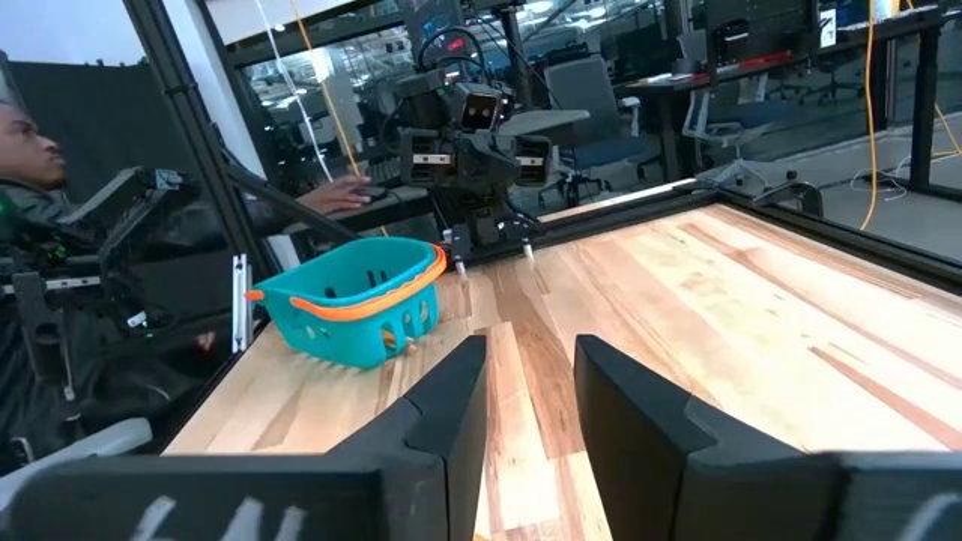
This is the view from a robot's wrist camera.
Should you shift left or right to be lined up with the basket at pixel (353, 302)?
left

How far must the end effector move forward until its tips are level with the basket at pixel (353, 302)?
approximately 12.9 in

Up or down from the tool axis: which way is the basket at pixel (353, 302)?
down

